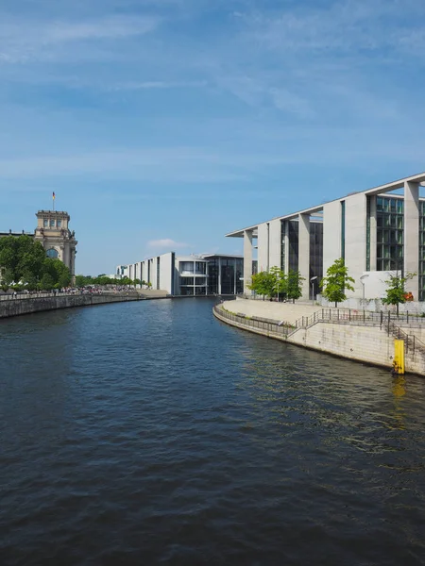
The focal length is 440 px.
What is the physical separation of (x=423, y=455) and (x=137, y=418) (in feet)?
50.4

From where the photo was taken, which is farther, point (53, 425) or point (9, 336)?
point (9, 336)

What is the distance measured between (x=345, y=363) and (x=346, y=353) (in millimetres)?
2502

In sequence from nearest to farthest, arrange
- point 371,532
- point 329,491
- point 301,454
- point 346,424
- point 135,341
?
1. point 371,532
2. point 329,491
3. point 301,454
4. point 346,424
5. point 135,341

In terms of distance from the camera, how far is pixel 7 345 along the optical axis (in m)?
52.4

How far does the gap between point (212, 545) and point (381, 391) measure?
22563mm

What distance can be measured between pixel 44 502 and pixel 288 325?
50443 millimetres

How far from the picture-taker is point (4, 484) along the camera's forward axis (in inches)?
688

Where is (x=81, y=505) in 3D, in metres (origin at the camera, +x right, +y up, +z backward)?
(-4.81, -8.18, -16.11)

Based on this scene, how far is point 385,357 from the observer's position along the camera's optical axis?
40781mm

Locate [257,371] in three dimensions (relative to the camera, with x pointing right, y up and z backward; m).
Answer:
(4.11, -8.09, -40.16)

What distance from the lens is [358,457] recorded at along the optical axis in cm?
2092

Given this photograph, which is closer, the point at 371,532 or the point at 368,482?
the point at 371,532

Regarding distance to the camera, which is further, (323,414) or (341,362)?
(341,362)

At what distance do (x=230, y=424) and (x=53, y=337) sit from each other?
1719 inches

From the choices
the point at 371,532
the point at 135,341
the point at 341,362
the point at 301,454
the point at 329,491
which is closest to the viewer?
the point at 371,532

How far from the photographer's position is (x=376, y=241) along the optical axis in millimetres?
79062

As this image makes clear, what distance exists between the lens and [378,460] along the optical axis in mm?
20531

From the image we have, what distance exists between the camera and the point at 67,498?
54.4 ft

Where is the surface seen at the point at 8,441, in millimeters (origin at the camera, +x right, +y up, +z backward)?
(-10200, -7938, -21859)

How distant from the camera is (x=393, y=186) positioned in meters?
71.8

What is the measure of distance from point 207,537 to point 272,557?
222 centimetres

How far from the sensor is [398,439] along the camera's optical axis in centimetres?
2319
